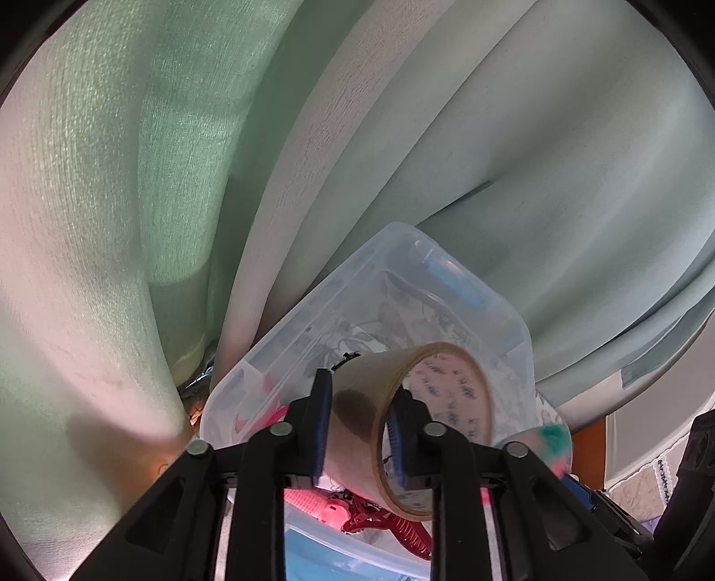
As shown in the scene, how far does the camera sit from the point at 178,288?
0.778 ft

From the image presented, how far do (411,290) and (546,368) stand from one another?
0.33 m

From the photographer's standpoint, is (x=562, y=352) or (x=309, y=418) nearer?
(x=309, y=418)

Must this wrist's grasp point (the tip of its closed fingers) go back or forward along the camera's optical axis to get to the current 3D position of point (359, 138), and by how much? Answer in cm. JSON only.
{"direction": "forward", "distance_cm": 6.5}

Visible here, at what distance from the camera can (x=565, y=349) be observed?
0.36 metres

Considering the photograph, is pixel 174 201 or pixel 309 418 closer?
pixel 309 418

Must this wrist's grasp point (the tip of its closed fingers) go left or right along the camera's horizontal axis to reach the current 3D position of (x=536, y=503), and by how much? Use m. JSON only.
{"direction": "right", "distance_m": 0.045}

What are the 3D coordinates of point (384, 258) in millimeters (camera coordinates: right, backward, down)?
(29, -278, -50)

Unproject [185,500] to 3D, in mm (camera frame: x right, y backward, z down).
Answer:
(-44, -47, 50)

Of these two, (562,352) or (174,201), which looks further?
(562,352)

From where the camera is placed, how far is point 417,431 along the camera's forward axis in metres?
0.08

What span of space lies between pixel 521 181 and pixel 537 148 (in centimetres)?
5.0

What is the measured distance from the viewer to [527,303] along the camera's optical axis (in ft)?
1.19

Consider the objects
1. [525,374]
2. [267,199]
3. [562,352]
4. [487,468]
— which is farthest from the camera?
[562,352]

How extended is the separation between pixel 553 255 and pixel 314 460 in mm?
374

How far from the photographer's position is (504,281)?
355mm

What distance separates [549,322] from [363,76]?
0.43 m

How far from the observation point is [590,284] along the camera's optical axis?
29.3cm

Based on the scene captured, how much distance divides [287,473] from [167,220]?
8.07 inches

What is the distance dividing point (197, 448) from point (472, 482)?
0.259 feet

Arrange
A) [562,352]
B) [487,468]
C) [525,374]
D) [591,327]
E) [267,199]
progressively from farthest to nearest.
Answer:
[562,352]
[591,327]
[525,374]
[267,199]
[487,468]

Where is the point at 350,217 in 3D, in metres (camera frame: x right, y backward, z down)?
(-0.007, -0.278, -0.095)

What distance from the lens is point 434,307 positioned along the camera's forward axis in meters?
0.30

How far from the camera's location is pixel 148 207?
0.15 meters

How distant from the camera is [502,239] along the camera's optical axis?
1.051ft

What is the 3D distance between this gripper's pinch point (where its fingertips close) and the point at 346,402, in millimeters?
25

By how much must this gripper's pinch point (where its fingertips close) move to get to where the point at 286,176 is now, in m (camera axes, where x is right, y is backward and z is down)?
(-0.041, -0.017, -0.113)
